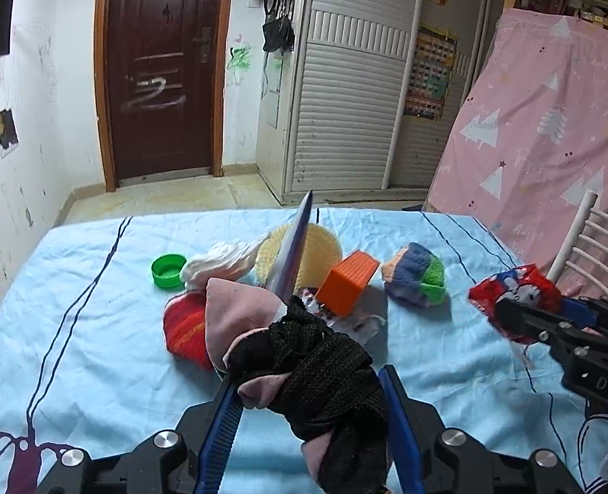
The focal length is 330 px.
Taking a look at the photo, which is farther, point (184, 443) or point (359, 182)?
point (359, 182)

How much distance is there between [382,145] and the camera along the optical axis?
209.0cm

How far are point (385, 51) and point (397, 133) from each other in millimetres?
582

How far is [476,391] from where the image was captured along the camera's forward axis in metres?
0.194

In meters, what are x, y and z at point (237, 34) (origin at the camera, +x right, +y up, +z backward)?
(-0.451, 1.493, -1.884)

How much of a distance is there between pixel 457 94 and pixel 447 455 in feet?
8.569

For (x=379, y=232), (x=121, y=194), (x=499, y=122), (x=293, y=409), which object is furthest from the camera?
(x=121, y=194)

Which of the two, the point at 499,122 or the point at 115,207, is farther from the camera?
the point at 115,207

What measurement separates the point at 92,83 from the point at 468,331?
7.997 ft

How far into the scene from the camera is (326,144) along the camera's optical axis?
1.953 meters

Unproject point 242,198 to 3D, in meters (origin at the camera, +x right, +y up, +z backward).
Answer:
(-0.406, 0.325, -2.124)

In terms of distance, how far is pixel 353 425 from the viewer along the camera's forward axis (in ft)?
0.297

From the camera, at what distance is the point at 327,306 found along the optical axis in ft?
0.675

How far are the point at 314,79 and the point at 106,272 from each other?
1741 mm

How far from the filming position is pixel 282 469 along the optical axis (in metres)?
0.140

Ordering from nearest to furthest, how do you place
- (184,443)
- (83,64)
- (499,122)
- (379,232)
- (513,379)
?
(184,443)
(513,379)
(379,232)
(499,122)
(83,64)

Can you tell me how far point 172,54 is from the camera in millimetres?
1846

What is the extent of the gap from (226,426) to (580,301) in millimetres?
224

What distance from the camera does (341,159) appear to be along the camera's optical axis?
2.046 metres

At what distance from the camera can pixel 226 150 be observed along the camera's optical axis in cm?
237.6

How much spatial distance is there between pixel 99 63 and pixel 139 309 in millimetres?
2255

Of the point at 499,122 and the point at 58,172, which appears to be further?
the point at 58,172

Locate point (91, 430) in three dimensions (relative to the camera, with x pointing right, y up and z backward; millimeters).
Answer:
(-126, -101, -138)
